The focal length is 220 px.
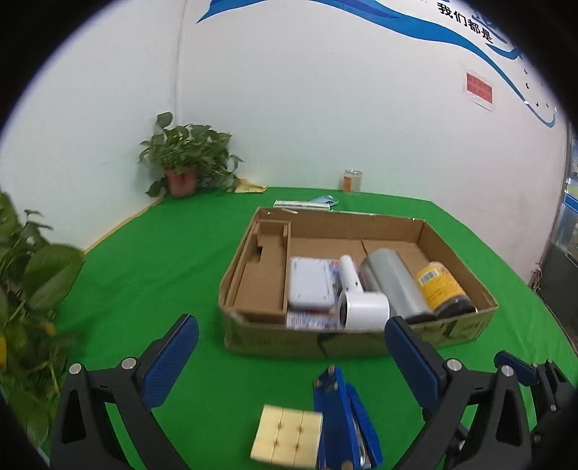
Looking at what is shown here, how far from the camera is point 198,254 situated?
0.511 metres

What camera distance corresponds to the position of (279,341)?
0.266 meters

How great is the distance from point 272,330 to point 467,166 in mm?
1344

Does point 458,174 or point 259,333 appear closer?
point 259,333

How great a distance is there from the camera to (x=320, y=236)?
577mm

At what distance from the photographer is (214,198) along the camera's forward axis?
0.898m

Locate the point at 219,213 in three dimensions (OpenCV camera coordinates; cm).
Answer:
(-24.4, -12.6, 74.1)

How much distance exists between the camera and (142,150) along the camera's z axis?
2.408 ft

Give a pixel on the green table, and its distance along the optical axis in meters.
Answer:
(152, 253), 0.508 meters

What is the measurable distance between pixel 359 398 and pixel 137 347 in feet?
1.094

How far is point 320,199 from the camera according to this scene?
2.843 ft

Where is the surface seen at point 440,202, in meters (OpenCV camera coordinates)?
(0.851, -0.267, 1.025)

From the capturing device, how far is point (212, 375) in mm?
254

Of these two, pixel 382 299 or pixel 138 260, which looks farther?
pixel 138 260

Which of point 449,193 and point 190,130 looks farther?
point 449,193

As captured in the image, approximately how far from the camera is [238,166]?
40.06 inches

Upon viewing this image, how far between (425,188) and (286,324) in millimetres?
1106

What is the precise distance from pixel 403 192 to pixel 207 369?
1138 mm
